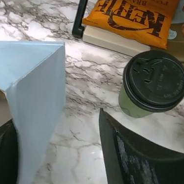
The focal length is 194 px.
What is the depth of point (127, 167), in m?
0.07
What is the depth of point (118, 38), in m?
0.39
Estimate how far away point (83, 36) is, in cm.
40.9
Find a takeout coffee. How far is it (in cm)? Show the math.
Location: (154, 83)
Endpoints: (144, 52), (158, 112)
Apparent size = √((158 - 144)² + (112 - 52)²) = 62 px
Actual size ≈ 8.6 cm
Depth = focal length · actual size / apparent size = 194 · 8.6 / 62 = 26.9 cm
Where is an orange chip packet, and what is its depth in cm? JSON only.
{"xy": [134, 6], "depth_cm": 38.0}
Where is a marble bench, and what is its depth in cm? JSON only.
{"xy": [75, 144], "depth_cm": 34.8}
